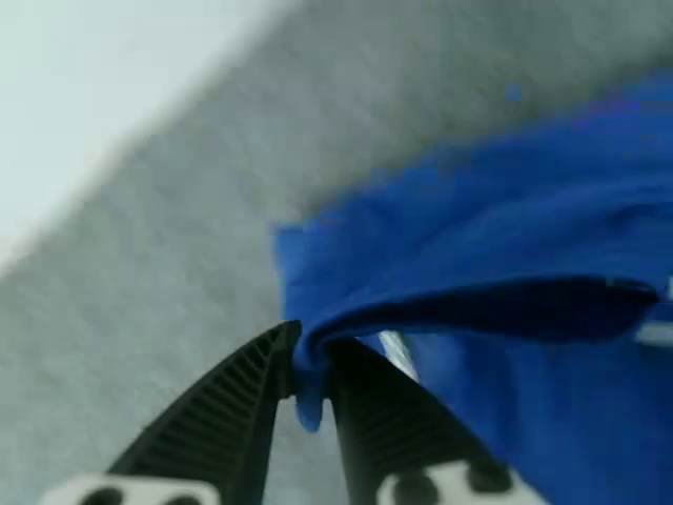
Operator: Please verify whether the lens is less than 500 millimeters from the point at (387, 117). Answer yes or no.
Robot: Yes
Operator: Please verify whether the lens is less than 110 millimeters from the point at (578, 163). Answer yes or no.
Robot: No
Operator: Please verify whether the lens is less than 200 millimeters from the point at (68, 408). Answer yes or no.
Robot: No
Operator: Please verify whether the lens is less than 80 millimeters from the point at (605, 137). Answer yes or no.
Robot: No
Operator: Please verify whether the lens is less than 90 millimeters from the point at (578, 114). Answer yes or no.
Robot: No
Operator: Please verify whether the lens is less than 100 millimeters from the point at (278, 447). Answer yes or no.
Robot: No
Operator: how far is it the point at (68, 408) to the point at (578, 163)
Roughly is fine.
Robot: 321 millimeters
